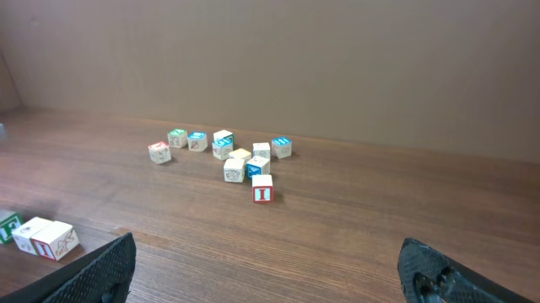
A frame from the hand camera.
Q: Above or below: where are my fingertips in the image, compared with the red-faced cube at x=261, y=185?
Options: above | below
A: below
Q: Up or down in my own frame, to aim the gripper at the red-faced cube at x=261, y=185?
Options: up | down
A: down
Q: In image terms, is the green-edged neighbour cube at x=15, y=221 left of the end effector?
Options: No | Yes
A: Yes
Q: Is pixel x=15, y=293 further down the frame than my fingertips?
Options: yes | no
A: yes
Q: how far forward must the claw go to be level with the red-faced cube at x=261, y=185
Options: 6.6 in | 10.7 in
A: 10.7 in
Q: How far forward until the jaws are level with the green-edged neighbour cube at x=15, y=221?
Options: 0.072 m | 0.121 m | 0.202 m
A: 0.202 m
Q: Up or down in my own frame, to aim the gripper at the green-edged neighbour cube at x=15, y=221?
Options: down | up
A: down
